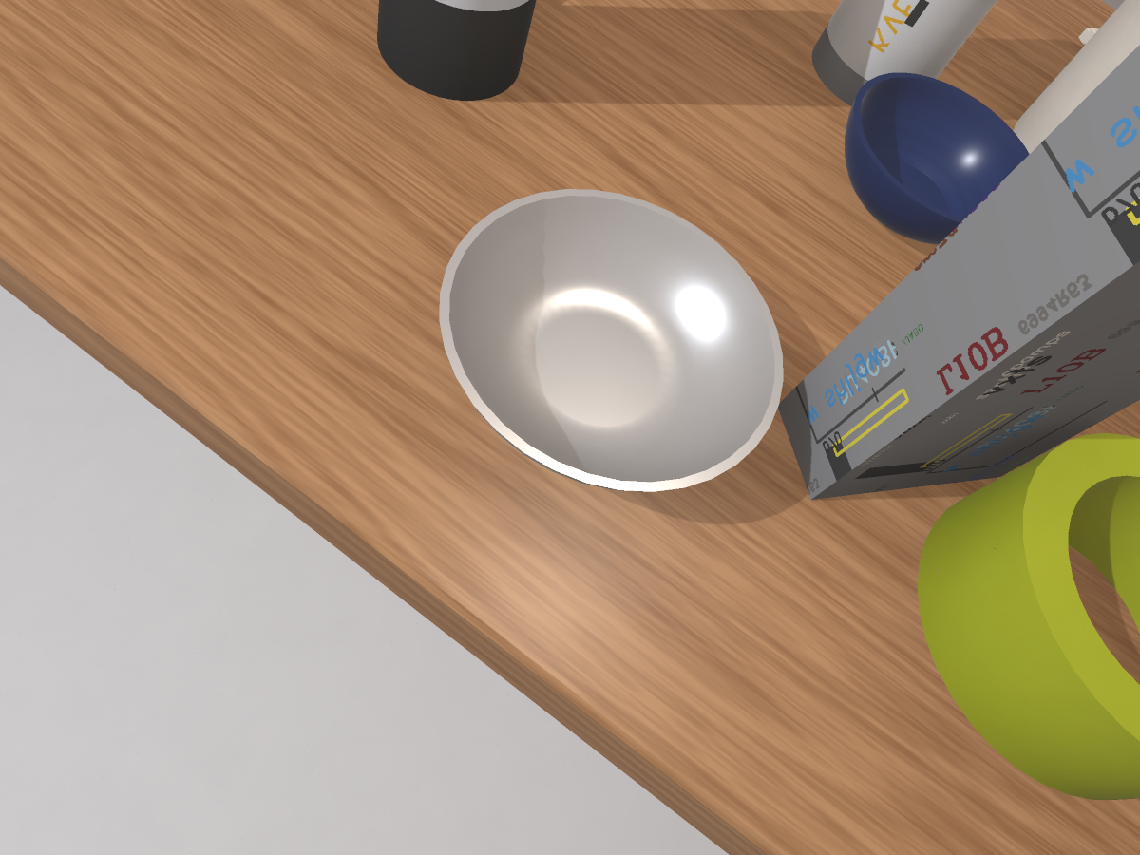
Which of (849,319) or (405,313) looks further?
(849,319)

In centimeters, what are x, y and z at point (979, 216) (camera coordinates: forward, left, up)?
(19.6, -10.2, 5.3)

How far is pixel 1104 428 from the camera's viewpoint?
326 mm

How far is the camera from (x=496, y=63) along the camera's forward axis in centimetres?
30.7

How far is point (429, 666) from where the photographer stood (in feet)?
3.39

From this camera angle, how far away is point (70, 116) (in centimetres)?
26.5

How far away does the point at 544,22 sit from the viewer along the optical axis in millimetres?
354

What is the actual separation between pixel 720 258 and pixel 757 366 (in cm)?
4.1

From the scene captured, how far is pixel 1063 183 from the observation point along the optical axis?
6.85 inches

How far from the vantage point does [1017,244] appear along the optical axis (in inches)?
7.32

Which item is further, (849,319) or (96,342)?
(849,319)

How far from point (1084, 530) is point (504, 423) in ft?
0.70

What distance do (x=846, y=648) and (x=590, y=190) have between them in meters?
0.17

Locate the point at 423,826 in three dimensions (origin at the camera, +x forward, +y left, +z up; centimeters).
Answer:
(94.6, 17.7, -48.3)

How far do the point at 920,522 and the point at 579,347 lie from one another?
0.14m

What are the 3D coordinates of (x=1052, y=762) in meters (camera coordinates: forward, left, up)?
(0.232, -0.143, -0.099)

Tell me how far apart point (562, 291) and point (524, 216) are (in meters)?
0.03

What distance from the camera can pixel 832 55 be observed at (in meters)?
0.38

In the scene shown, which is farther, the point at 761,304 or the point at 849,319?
the point at 849,319

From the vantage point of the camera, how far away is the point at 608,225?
0.28m

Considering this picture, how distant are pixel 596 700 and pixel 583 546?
0.149 ft
